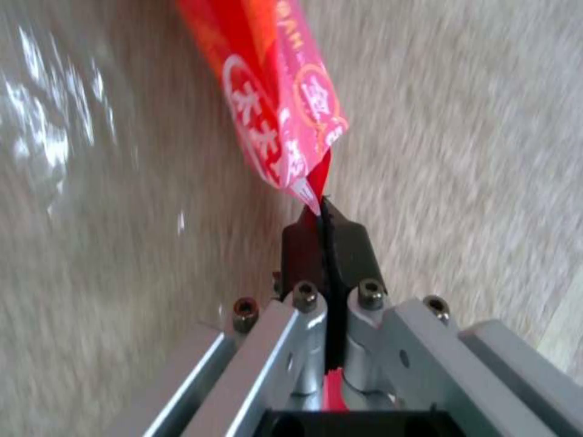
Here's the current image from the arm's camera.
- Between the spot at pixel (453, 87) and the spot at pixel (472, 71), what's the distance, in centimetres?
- Approx. 2.0 centimetres.
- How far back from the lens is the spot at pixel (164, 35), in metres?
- Approx. 0.115 metres.
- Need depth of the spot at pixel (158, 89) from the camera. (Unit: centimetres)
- Approx. 11.5 centimetres.
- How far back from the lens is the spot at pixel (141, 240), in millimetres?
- Approx. 120 millimetres.
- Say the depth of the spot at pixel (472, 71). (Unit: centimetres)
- Approx. 19.2 centimetres.
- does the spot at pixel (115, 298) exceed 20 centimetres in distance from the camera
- No.
